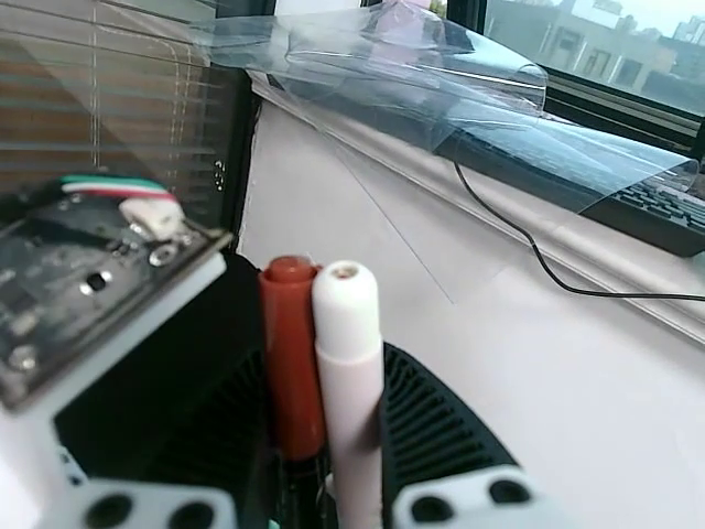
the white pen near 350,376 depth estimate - 10.3 cm
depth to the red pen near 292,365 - 10.5 cm
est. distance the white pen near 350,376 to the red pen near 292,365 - 1.2 cm
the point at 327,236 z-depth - 64.0 cm
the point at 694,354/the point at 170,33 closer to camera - the point at 694,354
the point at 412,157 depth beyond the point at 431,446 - 42.2 cm
